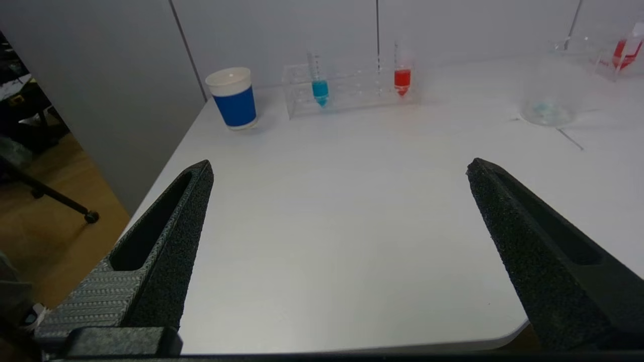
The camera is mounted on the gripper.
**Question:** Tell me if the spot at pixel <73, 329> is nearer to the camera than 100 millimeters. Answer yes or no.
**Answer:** yes

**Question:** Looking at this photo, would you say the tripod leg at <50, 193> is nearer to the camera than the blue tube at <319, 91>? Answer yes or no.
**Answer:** no

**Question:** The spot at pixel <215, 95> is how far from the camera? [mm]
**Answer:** 561 millimeters

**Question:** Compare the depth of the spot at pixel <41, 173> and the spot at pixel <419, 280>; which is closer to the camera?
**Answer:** the spot at pixel <419, 280>

